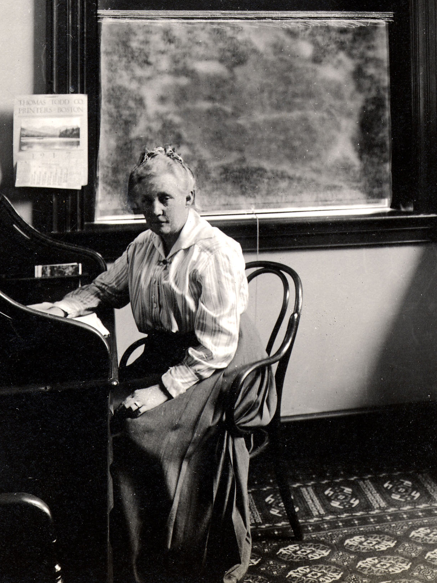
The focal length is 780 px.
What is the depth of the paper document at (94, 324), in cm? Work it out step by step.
Opposite edges: (75, 317), (109, 335)
True span ≈ 12.8 cm
Span in pixels = sqrt((109 - 75)^2 + (335 - 317)^2) = 38 px
Depth = focal length * true span / span in pixels = 780 * 12.8 / 38 = 262.7 cm
